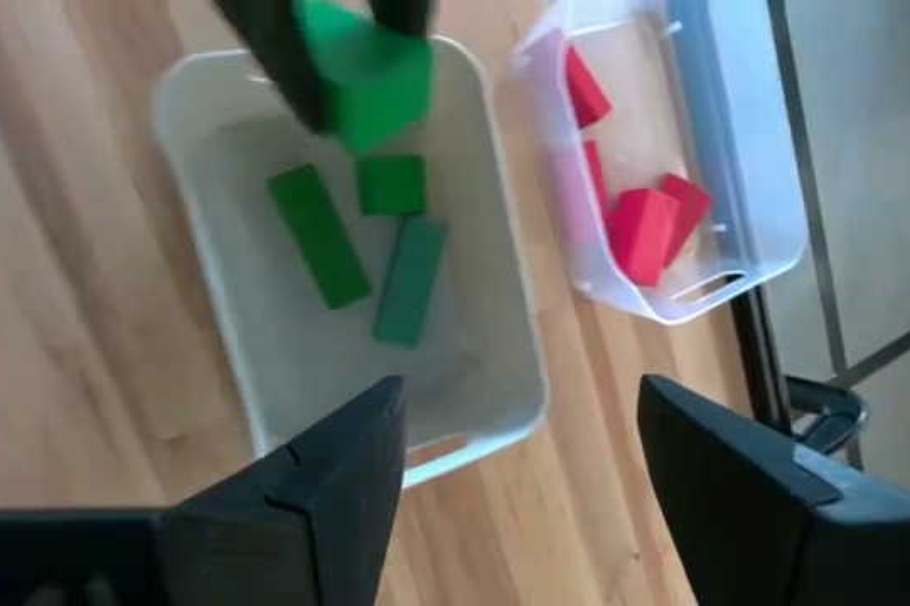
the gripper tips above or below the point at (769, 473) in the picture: above
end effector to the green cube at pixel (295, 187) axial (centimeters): 19.6
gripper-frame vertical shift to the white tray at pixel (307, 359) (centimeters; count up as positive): -8.2
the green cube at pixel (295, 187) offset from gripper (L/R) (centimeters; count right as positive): -10.8
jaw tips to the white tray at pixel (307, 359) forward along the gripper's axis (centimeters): 18.2
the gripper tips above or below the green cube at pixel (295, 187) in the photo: below
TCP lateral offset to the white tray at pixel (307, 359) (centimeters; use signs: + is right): -10.7
